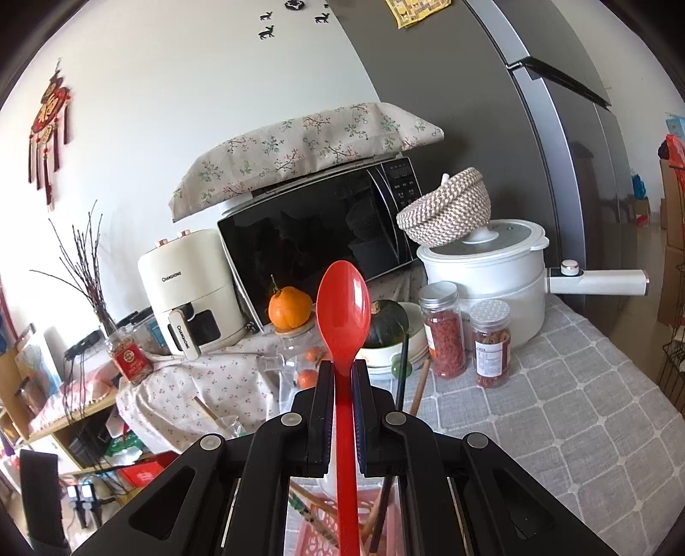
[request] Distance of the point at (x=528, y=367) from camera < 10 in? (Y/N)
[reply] N
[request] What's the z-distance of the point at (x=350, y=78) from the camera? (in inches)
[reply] Approximately 27.6 in
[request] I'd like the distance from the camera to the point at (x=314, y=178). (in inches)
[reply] Approximately 19.4 in
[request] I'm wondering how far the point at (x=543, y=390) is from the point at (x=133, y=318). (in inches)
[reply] Approximately 36.8 in
